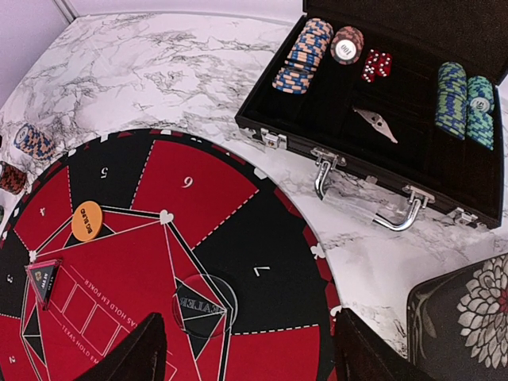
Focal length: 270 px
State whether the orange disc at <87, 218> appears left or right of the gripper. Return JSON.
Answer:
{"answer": "left"}
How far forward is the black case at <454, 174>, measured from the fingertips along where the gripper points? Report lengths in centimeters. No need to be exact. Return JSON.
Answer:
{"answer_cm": 15}
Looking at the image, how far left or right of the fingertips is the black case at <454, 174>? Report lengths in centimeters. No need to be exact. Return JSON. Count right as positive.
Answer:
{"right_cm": 21}
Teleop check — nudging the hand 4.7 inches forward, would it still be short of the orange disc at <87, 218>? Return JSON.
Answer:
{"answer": true}
